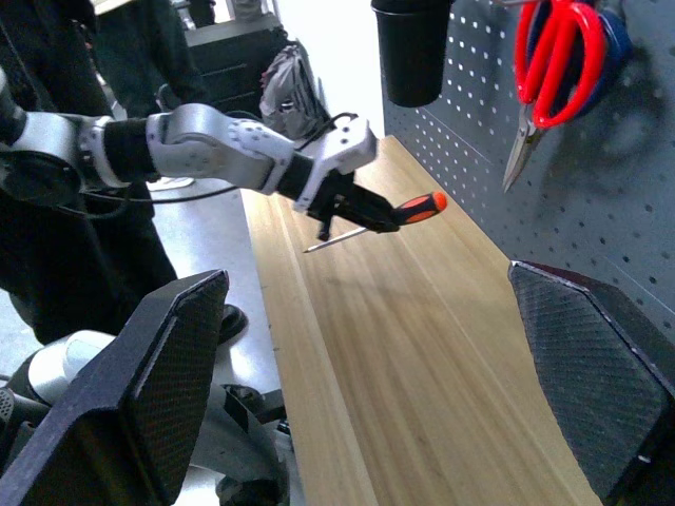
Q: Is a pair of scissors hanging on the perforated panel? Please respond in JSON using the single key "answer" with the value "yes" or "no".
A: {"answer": "yes"}
Q: Give the 3D distance separating the slim screwdriver at pixel (422,208) and the spot at (616,266). Measure in cm. Format: JSON
A: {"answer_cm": 18.9}
Q: What's the depth to the spot at (616,266), in cm? Format: JSON
A: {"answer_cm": 33.7}
Q: Is the spot at (288,188) farther from the camera than the spot at (554,378), or is it the other way around? Format: JSON
A: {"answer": "spot at (288,188)"}
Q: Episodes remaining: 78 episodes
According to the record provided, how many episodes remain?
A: 78 episodes
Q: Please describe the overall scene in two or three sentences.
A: A silver and black robotic arm extends over a light wooden work surface, holding a screwdriver in its gripper. A grey perforated panel stands along the right side, with scissors and a black cup-like container mounted on it. Dark gripper jaws frame the foreground, while a person in dark clothing and a grey backpack appear in the background.
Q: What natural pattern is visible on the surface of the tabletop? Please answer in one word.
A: Woodgrain
